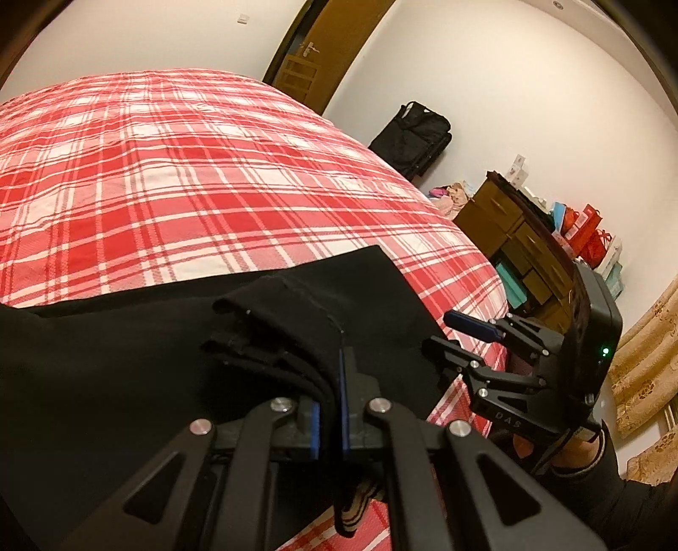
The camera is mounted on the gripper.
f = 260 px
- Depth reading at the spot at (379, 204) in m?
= 0.46
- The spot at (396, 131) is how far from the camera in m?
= 1.90
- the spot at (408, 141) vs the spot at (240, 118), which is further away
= spot at (408, 141)
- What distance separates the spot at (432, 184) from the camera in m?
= 1.95
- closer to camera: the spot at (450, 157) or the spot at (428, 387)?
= spot at (428, 387)
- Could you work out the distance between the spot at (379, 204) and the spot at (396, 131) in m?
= 1.94
